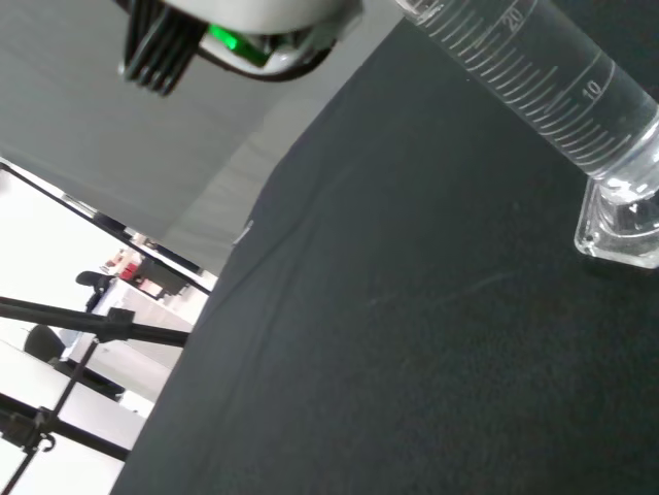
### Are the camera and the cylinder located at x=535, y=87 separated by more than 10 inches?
Nope.

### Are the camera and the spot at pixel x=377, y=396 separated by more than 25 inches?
Nope.

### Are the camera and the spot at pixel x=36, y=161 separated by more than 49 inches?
Yep.

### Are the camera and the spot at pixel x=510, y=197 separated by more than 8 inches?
Yep.

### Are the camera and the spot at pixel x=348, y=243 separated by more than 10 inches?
Yep.

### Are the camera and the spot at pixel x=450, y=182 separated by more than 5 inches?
Yep.

